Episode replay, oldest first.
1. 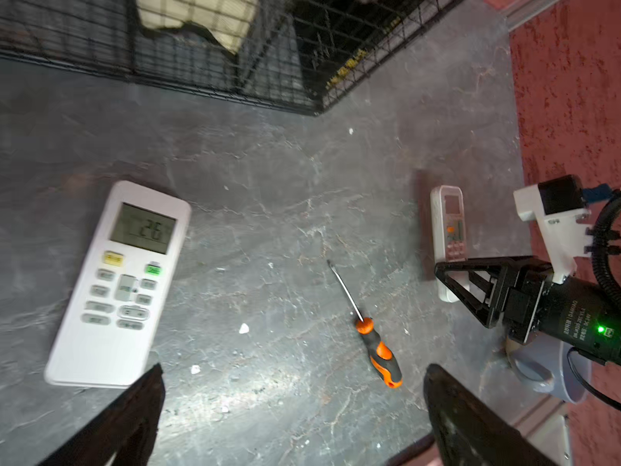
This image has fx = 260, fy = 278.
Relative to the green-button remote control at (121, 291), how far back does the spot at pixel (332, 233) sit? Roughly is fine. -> The depth of the spot at pixel (332, 233) exceeds that of the green-button remote control at (121, 291) by 0.12 m.
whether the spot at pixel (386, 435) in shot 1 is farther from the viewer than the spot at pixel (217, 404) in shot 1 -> yep
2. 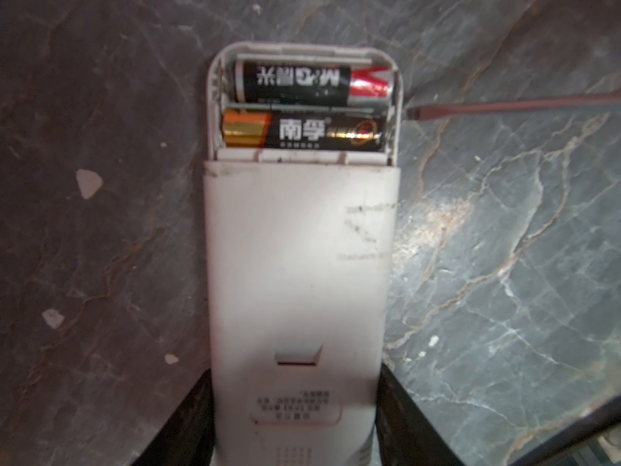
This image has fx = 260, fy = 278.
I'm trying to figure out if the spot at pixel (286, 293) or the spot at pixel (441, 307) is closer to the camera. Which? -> Out of the spot at pixel (286, 293) and the spot at pixel (441, 307), closest to the camera is the spot at pixel (286, 293).
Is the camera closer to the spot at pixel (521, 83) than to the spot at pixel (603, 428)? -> yep
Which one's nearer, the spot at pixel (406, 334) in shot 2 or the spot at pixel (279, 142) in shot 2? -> The nearer to the camera, of the spot at pixel (406, 334) in shot 2 and the spot at pixel (279, 142) in shot 2, is the spot at pixel (279, 142) in shot 2.
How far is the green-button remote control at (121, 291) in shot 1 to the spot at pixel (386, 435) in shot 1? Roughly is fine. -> The estimated distance from the spot at pixel (386, 435) in shot 1 to the green-button remote control at (121, 291) in shot 1 is 0.32 m.
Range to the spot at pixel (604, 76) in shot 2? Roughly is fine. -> The spot at pixel (604, 76) in shot 2 sits 0.09 m from the camera.
